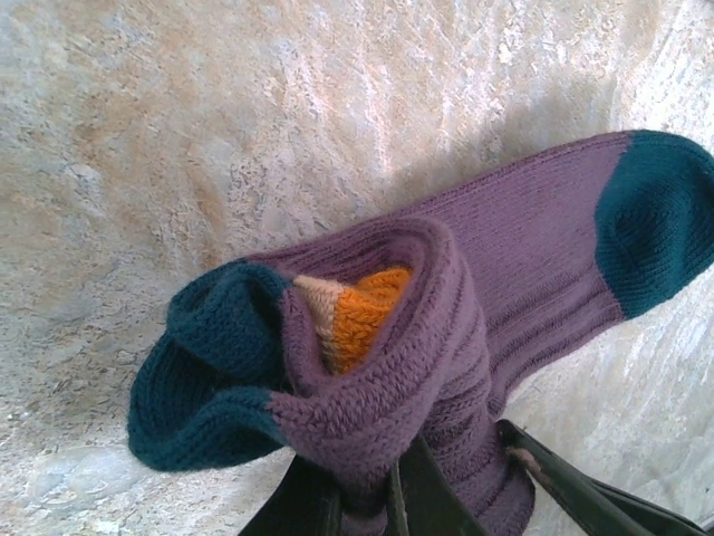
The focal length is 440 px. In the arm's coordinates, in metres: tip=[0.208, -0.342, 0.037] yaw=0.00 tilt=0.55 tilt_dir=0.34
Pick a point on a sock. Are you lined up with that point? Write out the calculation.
Sock: pixel (559, 246)
Spot straight below the gripper: (307, 363)
Error right in the image: about 0.088 m
Error up in the image: about 0.023 m
Image right, in the arm's axes = (cos(yaw), sin(yaw)) = (cos(0.00), sin(0.00)) = (1.000, 0.000)
Image up, in the arm's axes = (-sin(yaw), cos(yaw)) = (0.000, 1.000)
Move = error right * image right + error up * image up = 0.088 * (1.000, 0.000) + 0.023 * (0.000, 1.000) = (0.088, 0.023) m
Target = tip + move = (0.208, -0.342) + (0.088, 0.023) = (0.296, -0.319) m
Distance to move = sqrt(0.088^2 + 0.023^2) = 0.091 m
Lined up (within 0.02 m)? 0.091 >= 0.02, so no
